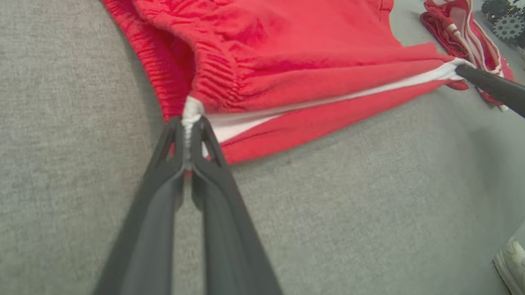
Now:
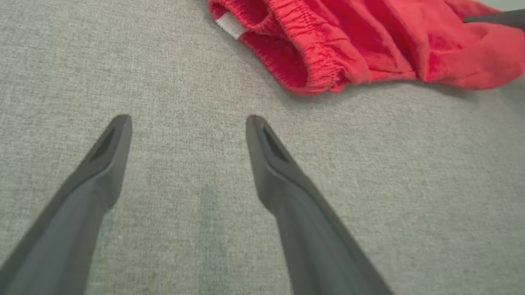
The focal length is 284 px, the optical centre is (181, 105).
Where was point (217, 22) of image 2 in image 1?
moved
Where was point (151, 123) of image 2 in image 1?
out of view
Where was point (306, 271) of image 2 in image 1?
on the gripper
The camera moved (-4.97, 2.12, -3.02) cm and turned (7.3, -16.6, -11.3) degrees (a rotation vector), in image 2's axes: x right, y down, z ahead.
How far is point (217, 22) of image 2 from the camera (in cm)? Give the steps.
Match in image 1: it moved, so can't triangulate
Depth ≈ 20.3 cm
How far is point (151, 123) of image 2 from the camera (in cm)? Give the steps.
Match in image 1: out of view, so can't triangulate
Depth ≈ 14.9 cm
